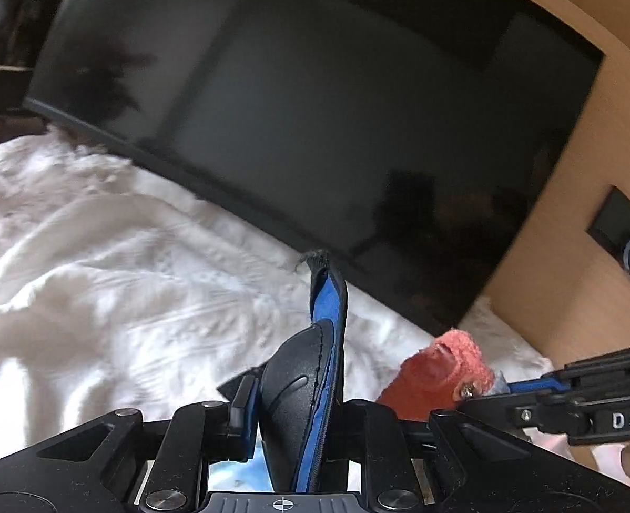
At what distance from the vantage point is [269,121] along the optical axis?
43.2cm

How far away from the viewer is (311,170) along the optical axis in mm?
437

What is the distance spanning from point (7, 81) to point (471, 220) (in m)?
0.72

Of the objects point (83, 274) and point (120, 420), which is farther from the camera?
point (83, 274)

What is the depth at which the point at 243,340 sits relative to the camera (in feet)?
1.11

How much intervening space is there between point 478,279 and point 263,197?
267mm

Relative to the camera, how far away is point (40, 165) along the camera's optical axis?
0.45 m

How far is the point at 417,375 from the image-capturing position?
0.19 meters

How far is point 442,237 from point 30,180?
0.52 meters

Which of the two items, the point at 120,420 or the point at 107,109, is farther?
the point at 107,109

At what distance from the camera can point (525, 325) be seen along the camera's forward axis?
54.7 centimetres

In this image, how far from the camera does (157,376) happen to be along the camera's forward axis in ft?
0.96

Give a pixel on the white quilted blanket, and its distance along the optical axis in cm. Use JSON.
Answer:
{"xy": [44, 269], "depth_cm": 29.6}

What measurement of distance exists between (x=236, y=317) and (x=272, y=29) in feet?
1.07

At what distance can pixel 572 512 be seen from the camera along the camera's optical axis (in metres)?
0.05

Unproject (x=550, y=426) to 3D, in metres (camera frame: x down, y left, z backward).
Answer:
(0.070, -0.104, -0.136)

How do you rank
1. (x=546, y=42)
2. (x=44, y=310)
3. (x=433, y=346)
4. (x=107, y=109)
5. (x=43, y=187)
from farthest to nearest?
(x=107, y=109), (x=43, y=187), (x=546, y=42), (x=44, y=310), (x=433, y=346)

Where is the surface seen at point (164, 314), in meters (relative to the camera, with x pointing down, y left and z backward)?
(0.048, 0.128, -0.317)
